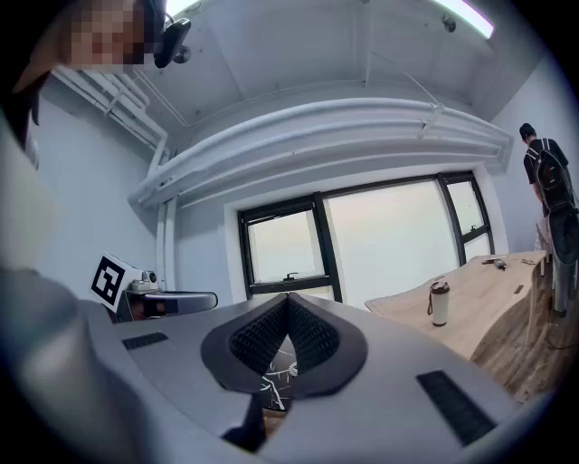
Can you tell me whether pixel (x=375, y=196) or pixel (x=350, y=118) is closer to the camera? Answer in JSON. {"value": "pixel (x=350, y=118)"}
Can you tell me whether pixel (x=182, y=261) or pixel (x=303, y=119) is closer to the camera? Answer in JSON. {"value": "pixel (x=303, y=119)"}
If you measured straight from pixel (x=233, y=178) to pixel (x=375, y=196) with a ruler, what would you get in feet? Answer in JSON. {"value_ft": 5.0}
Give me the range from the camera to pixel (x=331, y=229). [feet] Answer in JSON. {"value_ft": 4.5}
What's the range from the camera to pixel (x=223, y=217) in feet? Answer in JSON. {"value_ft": 4.1}
